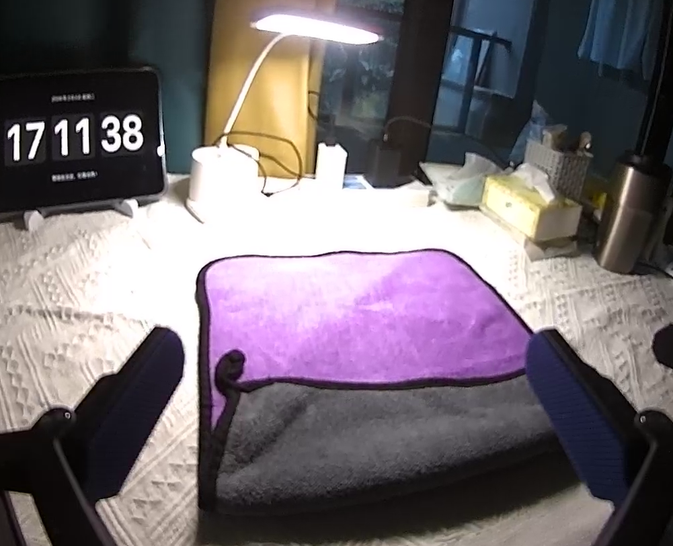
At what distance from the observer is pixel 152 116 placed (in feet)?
1.585

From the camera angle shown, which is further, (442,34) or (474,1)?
(474,1)

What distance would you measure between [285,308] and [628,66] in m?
1.936

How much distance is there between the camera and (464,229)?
1.872ft

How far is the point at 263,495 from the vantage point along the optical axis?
0.200 metres

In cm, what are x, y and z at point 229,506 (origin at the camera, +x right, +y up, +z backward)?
(-5.8, -12.8, -19.3)

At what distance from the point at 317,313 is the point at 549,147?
1.643 feet

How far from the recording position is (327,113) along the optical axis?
0.732 meters

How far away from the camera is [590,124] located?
5.786ft

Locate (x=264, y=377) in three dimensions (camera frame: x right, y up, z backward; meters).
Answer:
(-0.053, -0.077, -0.294)

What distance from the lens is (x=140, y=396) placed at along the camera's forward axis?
0.302ft

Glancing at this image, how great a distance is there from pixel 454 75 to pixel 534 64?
58.1cm

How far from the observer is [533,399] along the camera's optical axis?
28.0cm

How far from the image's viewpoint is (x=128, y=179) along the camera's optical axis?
473mm

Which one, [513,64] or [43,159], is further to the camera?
[513,64]

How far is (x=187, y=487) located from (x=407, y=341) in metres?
0.215

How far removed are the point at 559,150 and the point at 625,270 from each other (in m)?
0.236

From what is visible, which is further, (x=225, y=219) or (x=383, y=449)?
(x=225, y=219)

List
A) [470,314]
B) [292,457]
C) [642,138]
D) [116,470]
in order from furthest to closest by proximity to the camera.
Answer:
[642,138]
[470,314]
[292,457]
[116,470]

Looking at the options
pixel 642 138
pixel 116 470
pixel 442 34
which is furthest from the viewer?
pixel 642 138

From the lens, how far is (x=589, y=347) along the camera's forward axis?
1.171 ft

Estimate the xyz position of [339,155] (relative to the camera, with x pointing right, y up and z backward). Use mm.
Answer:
(3, 157, -535)

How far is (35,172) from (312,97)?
1.320 feet
